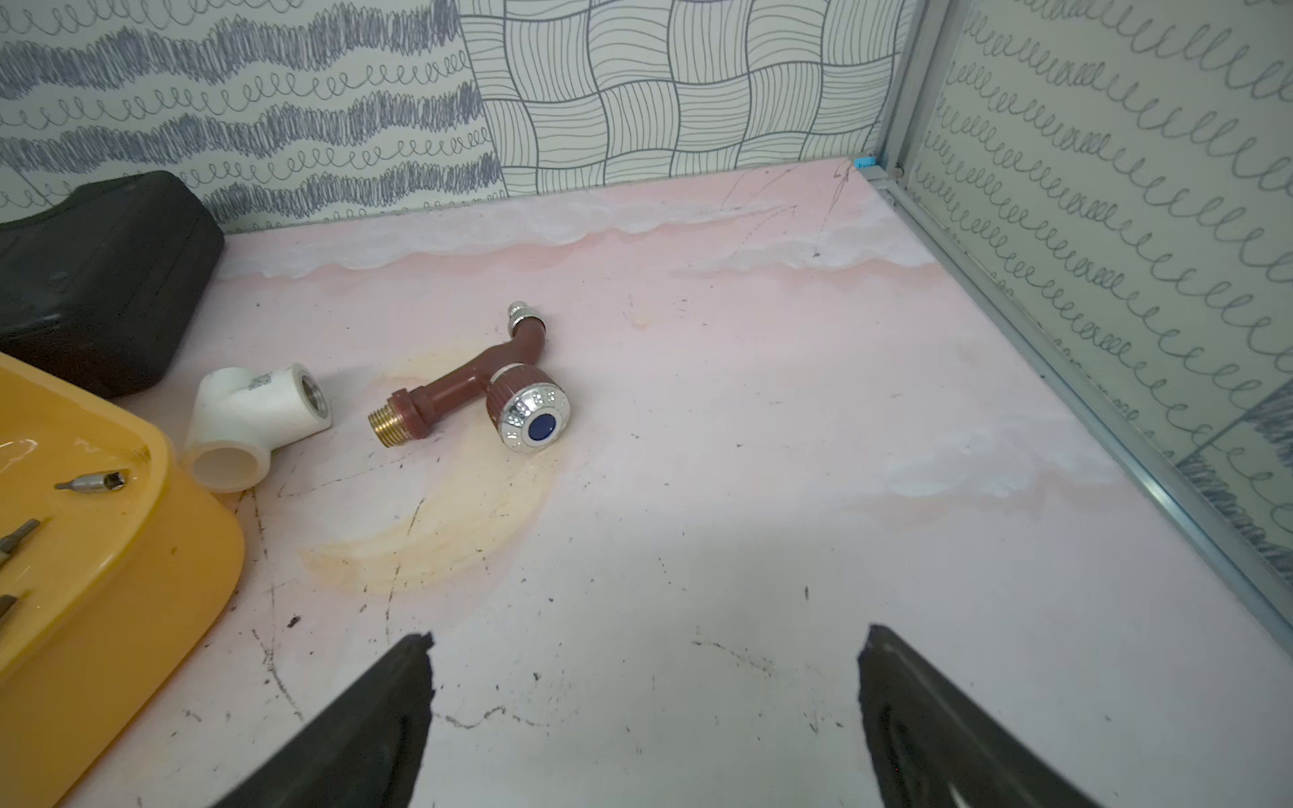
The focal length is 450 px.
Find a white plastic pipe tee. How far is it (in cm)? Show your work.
Position in the image: (253, 411)
Edge pixels: (210, 373), (271, 450)
Apparent span = sqrt((271 - 210)^2 + (450 - 373)^2) = 98 px
Physical span: about 5.5 cm
Depth = focal length * physical span / apparent span = 450 * 5.5 / 98 = 25.3 cm
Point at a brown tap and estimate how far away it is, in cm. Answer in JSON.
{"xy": [527, 405], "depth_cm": 22.1}
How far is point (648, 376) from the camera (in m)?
0.275
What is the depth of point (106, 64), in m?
0.351
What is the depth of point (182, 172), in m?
0.408
